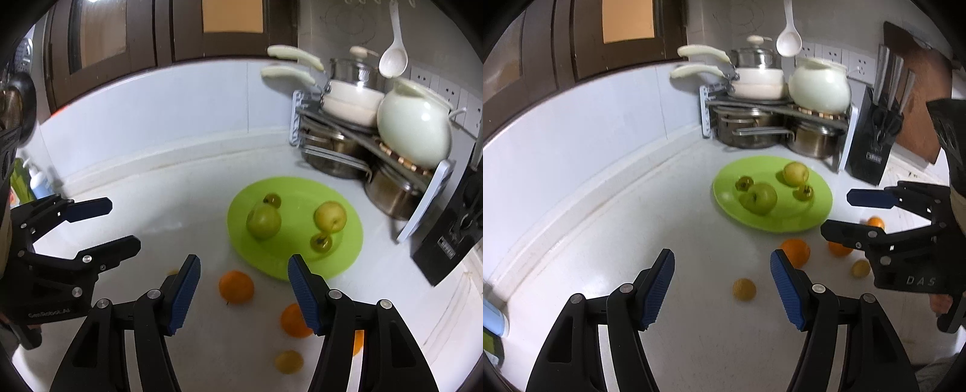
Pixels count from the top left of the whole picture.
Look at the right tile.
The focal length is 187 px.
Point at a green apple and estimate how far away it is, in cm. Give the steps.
Pixel: (759, 198)
Endpoints: (747, 209), (774, 187)
Span in pixels = sqrt((774 - 747)**2 + (209 - 187)**2) = 35 px
Real span ~ 5.2 cm
Distance = focal length * real span / span in pixels = 187 * 5.2 / 35 = 27.8 cm
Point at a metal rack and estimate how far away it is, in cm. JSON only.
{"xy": [773, 109], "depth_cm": 37.4}
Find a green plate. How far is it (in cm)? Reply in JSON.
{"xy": [812, 220], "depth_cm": 26.0}
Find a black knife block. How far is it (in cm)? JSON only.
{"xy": [872, 141], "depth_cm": 30.2}
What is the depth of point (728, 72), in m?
0.41
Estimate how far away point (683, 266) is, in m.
0.23
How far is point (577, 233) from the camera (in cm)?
27.7
